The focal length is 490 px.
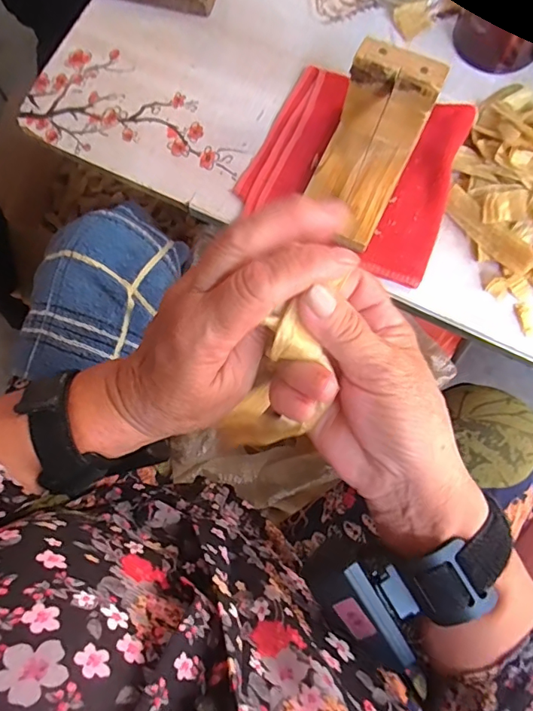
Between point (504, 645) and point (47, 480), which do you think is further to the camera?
point (47, 480)

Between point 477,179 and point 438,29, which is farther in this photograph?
point 438,29

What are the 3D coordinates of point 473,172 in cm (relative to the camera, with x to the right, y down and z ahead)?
(15.9, -14.1, 37.4)

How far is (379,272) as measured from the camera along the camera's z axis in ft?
1.209

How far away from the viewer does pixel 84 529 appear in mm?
247

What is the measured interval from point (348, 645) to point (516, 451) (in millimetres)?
184

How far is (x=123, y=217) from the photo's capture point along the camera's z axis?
16.70 inches

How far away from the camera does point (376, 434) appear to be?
227 millimetres

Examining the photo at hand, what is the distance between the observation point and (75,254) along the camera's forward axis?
1.295 ft

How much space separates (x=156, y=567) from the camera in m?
0.244

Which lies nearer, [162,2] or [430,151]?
[430,151]

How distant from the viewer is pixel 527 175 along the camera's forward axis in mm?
363

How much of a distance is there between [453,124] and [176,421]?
1.032ft

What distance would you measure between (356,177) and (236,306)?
0.220m

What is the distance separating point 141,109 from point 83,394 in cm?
28.2

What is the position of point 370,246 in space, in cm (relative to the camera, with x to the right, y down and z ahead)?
(7.9, -8.3, 37.1)

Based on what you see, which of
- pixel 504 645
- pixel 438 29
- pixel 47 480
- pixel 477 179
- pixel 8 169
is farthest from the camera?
pixel 8 169

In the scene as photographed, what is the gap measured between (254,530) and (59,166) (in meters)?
0.712

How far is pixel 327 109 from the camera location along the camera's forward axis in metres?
0.401

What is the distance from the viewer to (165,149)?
0.408 m

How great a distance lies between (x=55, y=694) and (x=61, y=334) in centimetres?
28.6

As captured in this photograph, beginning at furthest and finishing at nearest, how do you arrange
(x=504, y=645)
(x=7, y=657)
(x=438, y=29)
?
(x=438, y=29), (x=504, y=645), (x=7, y=657)

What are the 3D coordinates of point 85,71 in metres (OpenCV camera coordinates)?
(-0.161, -0.251, 0.430)
